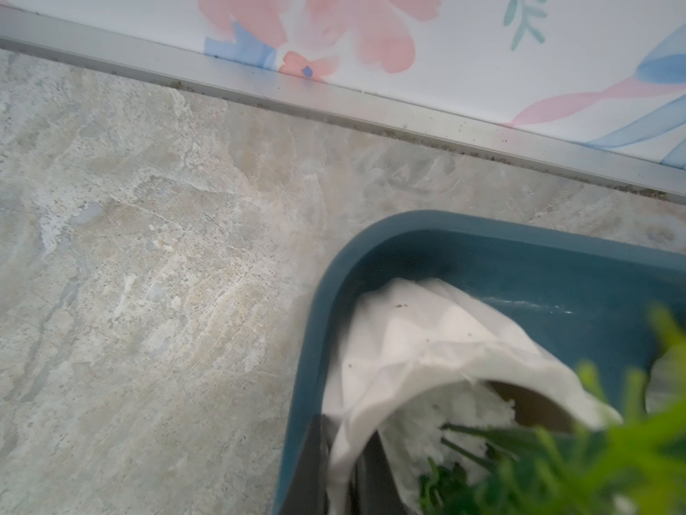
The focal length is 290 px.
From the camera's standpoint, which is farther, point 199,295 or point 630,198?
point 630,198

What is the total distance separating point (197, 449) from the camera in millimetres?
166

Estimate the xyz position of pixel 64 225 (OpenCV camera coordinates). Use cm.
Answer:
(-16.6, -1.8, 17.1)

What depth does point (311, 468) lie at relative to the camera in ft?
0.226

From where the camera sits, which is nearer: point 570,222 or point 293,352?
point 293,352

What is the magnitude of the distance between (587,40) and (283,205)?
0.194 meters

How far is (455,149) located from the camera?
0.216 metres

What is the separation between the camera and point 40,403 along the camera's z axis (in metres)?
0.159

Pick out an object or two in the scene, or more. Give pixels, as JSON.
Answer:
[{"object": "potted gypsophila", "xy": [416, 339]}]

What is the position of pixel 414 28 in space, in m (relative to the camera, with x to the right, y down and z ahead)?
(0.041, -0.124, 0.170)

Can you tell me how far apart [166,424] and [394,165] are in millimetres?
207

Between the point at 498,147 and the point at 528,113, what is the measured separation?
0.092 feet

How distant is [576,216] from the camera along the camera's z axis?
21.3cm

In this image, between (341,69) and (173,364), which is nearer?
(173,364)

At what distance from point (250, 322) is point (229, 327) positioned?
13 mm

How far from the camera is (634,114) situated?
0.667ft

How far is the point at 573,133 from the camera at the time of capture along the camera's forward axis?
22.6 centimetres

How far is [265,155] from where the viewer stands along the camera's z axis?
0.190 m
